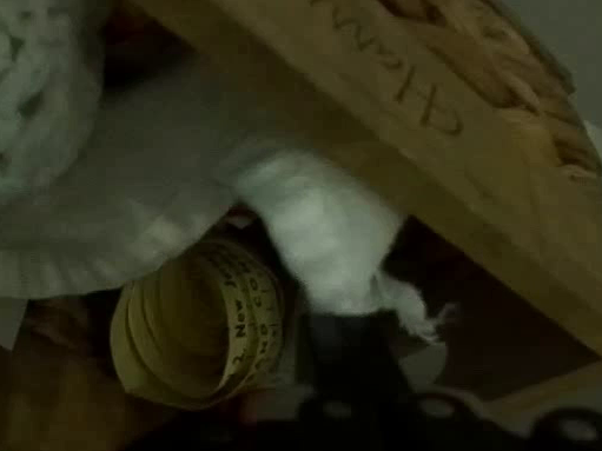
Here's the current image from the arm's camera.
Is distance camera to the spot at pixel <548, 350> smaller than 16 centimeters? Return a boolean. false
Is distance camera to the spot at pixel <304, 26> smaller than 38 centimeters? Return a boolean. true
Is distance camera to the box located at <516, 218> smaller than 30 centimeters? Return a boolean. true
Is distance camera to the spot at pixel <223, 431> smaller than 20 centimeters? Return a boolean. true
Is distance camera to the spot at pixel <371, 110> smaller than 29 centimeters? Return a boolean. true
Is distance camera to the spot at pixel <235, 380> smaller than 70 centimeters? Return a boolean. true
